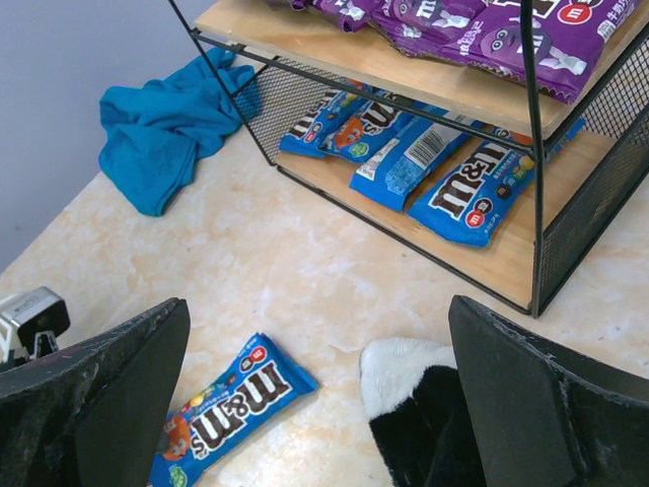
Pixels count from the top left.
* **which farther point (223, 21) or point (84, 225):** point (84, 225)
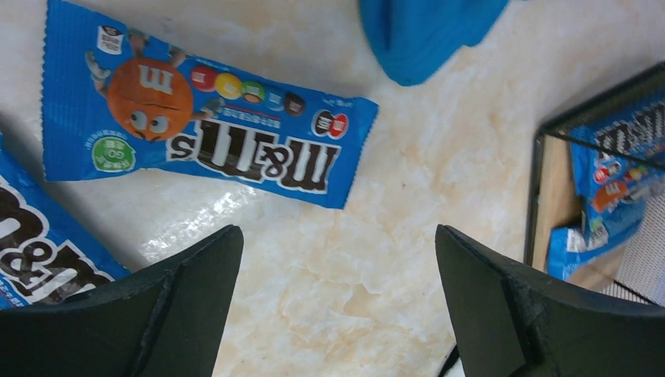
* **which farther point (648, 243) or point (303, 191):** point (648, 243)
